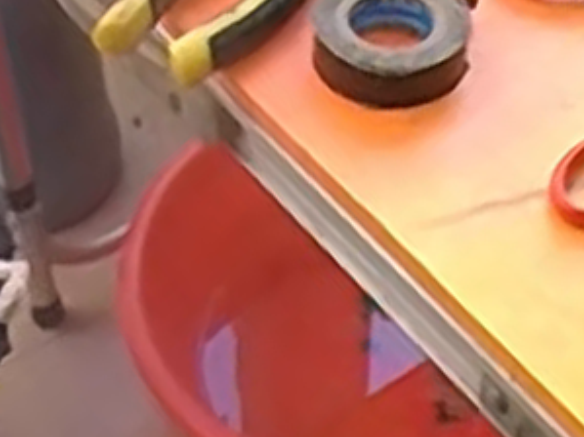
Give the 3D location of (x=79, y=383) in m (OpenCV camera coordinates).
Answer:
(-0.165, 0.129, 1.097)

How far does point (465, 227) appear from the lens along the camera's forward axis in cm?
43.8

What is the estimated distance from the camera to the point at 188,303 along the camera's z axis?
108.8 centimetres

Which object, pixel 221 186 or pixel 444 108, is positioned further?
pixel 221 186

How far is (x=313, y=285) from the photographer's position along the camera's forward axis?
1.094m

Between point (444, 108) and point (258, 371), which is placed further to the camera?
point (258, 371)

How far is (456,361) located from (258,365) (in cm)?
67.1

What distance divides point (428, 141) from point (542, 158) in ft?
0.128

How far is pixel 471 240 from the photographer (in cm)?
43.3

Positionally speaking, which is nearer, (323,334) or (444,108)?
(444,108)

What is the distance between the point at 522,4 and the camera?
1.659ft

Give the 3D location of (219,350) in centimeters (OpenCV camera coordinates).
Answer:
(-5.6, 10.3, 109.1)

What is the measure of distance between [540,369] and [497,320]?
21 mm

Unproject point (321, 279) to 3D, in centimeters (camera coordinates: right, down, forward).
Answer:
(2.3, 4.9, 109.2)

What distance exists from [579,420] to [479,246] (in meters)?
0.068

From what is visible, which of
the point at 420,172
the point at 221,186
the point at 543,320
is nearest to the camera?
the point at 543,320

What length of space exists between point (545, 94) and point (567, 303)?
93 millimetres

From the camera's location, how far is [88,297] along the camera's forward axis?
1.073 meters

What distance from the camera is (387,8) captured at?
0.486 m

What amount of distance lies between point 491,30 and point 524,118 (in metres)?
0.043

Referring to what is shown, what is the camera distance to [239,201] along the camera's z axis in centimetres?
106.6

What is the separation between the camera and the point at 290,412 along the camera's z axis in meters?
1.111

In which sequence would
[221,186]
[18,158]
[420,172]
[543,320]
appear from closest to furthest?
1. [543,320]
2. [420,172]
3. [18,158]
4. [221,186]
